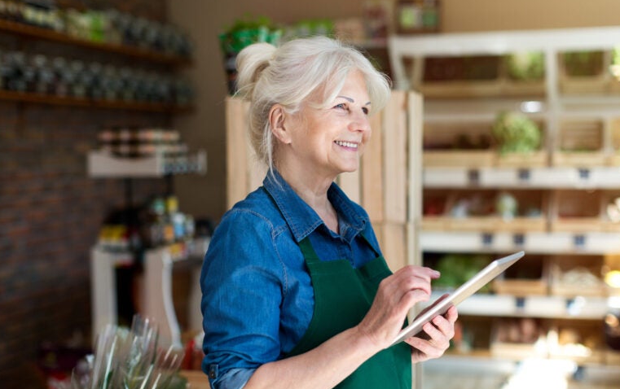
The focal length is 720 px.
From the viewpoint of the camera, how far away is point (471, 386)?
4.60m

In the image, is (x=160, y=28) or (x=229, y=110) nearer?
(x=229, y=110)

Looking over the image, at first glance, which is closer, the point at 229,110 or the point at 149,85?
the point at 229,110

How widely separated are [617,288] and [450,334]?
352 cm

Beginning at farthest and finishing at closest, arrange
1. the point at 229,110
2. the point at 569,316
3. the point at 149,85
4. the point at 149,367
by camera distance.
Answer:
the point at 149,85 → the point at 569,316 → the point at 229,110 → the point at 149,367

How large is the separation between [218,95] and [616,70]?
3.41m

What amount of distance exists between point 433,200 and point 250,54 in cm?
387

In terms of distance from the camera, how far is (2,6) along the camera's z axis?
4.31 m

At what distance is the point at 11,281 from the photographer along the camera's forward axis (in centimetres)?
466

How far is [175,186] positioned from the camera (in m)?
6.77

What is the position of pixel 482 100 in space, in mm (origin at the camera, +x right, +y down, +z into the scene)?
(1282, -699, 5345)

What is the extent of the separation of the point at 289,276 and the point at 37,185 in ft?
13.3

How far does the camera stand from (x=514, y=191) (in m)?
5.15

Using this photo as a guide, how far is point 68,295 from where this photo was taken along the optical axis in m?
5.23

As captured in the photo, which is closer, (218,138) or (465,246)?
(465,246)

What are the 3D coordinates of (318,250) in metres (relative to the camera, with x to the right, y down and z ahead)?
(0.02, 0.11, 1.44)

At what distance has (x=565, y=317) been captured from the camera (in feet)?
16.2

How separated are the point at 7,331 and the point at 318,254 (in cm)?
383

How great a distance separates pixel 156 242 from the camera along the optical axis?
15.4 feet

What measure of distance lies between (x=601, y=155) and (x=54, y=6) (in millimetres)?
3678

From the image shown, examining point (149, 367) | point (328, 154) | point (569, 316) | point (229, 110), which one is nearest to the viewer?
point (328, 154)

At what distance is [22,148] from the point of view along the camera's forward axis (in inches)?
188

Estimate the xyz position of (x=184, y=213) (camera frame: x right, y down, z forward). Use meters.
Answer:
(-1.18, 0.18, 6.76)
